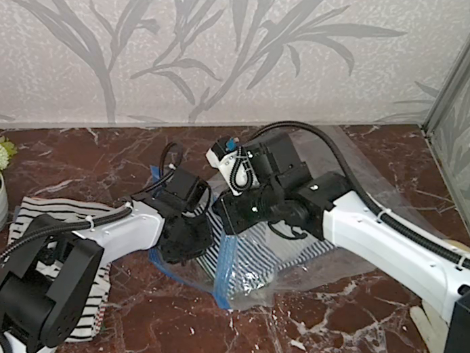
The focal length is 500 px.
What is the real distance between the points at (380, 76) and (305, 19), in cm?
25.8
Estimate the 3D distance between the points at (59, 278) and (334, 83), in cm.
88.2
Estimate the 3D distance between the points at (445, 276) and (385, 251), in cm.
6.7
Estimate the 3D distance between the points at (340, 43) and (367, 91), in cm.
17.3
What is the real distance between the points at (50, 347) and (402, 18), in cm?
95.5
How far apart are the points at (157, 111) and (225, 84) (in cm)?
18.4
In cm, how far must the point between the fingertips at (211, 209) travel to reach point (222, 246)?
6.9
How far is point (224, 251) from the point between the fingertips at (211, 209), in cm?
7.7
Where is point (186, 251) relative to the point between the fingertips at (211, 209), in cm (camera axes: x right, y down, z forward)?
-4.3, 7.7, 2.4
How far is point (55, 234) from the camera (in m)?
0.595
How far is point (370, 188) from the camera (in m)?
1.118
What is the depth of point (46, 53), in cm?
111.1
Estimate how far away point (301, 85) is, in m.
1.189
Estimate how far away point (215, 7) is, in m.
1.033
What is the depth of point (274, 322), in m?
0.919
